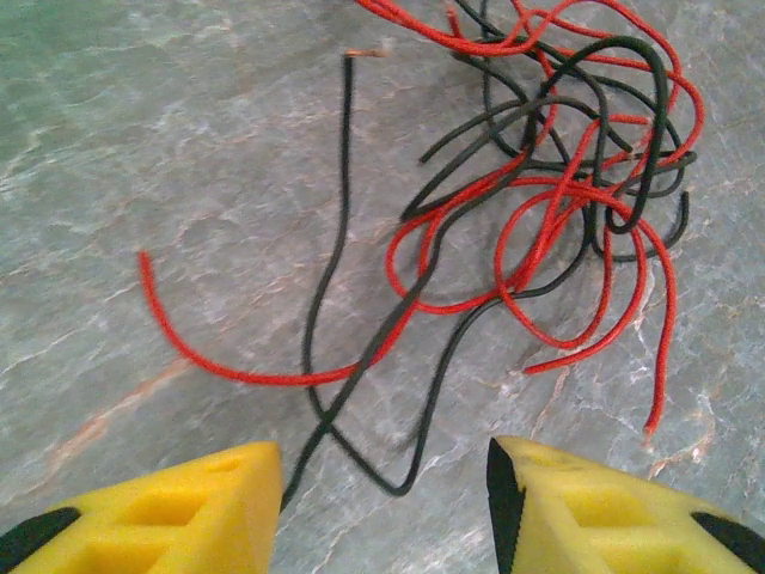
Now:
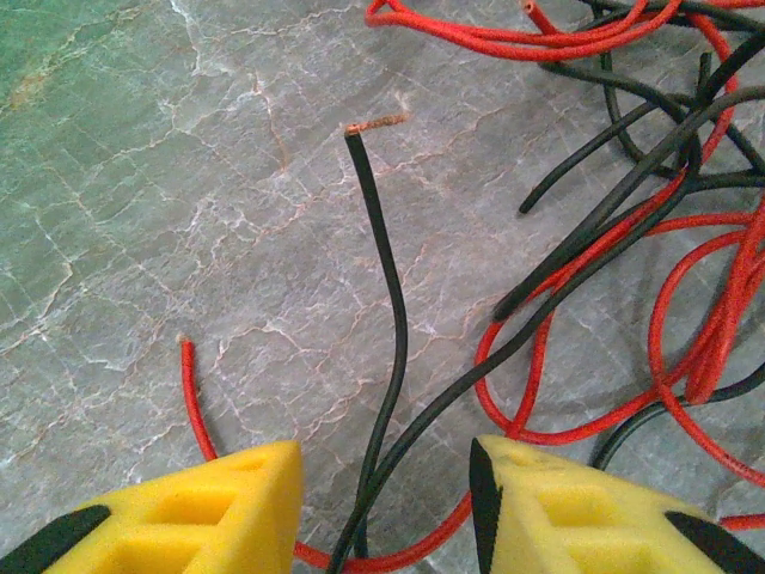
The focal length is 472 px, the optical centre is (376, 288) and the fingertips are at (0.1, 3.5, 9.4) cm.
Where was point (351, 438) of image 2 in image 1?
[286, 305]
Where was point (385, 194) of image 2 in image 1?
[323, 131]
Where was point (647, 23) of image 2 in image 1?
[514, 48]
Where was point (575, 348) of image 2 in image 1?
[448, 260]
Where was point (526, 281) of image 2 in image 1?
[420, 209]
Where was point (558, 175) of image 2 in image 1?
[448, 139]
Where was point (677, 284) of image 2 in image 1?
[513, 226]
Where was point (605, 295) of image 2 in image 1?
[470, 229]
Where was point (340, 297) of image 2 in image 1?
[283, 201]
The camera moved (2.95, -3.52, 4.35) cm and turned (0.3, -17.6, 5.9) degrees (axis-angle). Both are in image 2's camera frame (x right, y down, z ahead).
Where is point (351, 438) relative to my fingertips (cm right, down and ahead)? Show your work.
Same point in image 1: (286, 305)
Lens distortion: small
With the camera's turn undone = (286, 305) rotated by (-0.3, 17.6, -5.9) degrees = (434, 309)
Parallax in y = 309 - 438 = -129 px
Pixels from centre = 309 - 288 = 21 px
Depth = (focal length * move down - pixels from centre * move ahead) / parallax = (472 * (-3.52) - 21 * 4.35) / (-129) = (-1661.44 - 91.35) / (-129) = -1752.79 / (-129) = 13.6 cm
Right of the camera = (x - centre x) * depth / focal length = (351 - 376) * 13.6 / 472 = -0.7 cm
Down from the camera = (y - centre y) * depth / focal length = (438 - 288) * 13.6 / 472 = 4.3 cm
Offset = (right, down, depth) - fingertips = (-0.7, 4.3, 13.6) - (0.1, 3.5, 9.4) = (-0.8, 0.8, 4.2) cm
Would closing now pinch that exact spot? no
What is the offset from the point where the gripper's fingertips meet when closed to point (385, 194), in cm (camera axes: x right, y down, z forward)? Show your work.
Same point in image 1: (323, 131)
Lens distortion: small
With the camera's turn undone = (323, 131) rotated by (-0.3, 17.6, -5.9) degrees = (453, 131)
Parallax in x = 453 - 385 = 68 px
Pixels from centre = 453 - 376 = 77 px
Depth = (focal length * move right - pixels from centre * move ahead) / parallax = (472 * 2.95 - 77 * 4.35) / 68 = (1392.4 - 334.95) / 68 = 1057.45 / 68 = 15.6 cm
Right of the camera = (x - centre x) * depth / focal length = (385 - 376) * 15.6 / 472 = 0.3 cm
Down from the camera = (y - centre y) * depth / focal length = (194 - 288) * 15.6 / 472 = -3.1 cm
Offset = (right, down, depth) - fingertips = (0.3, -3.1, 15.6) - (0.1, 3.5, 9.4) = (0.2, -6.6, 6.2) cm
Would closing now pinch that exact spot? no
